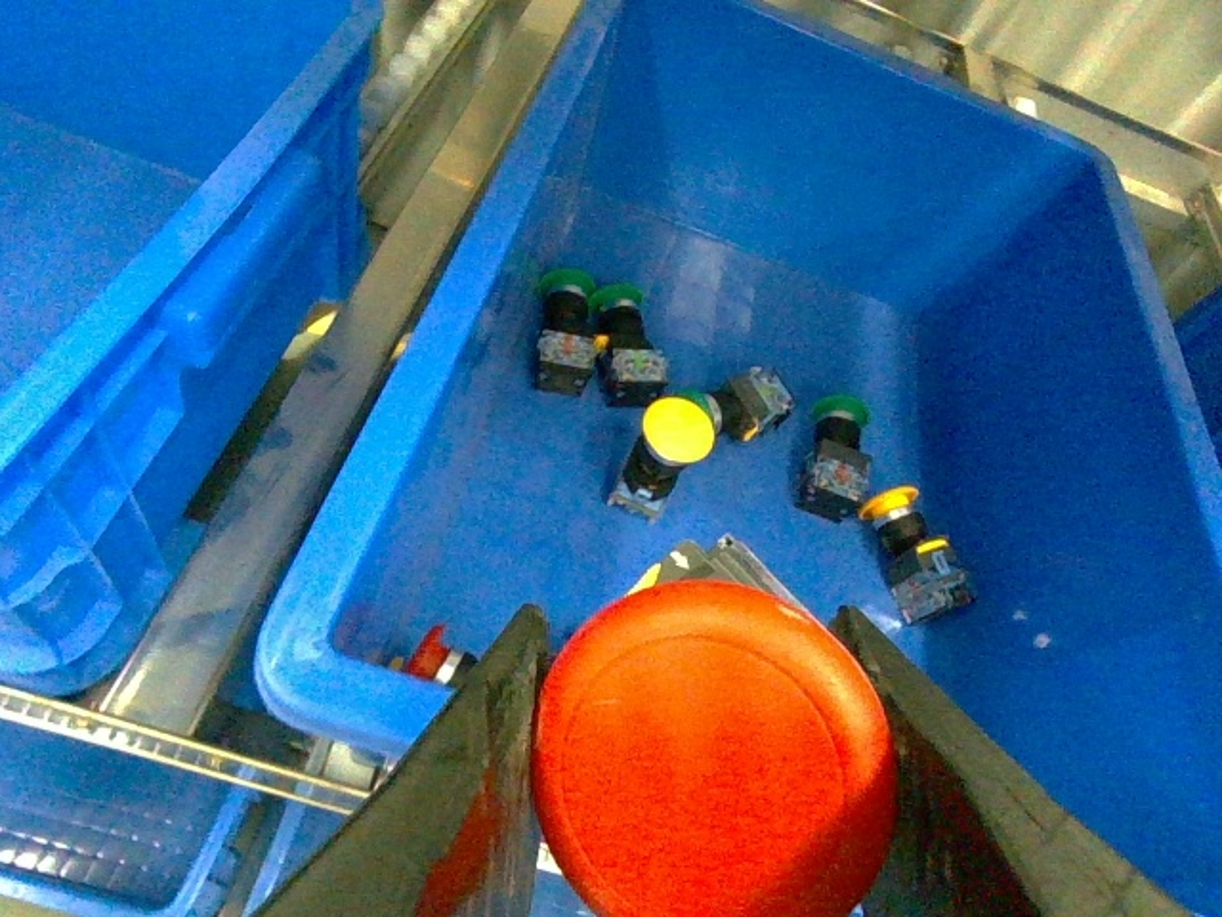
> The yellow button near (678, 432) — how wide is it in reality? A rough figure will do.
About 4 centimeters
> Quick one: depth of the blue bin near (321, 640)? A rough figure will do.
About 19 centimeters
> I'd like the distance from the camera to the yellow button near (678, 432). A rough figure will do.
About 40 centimeters
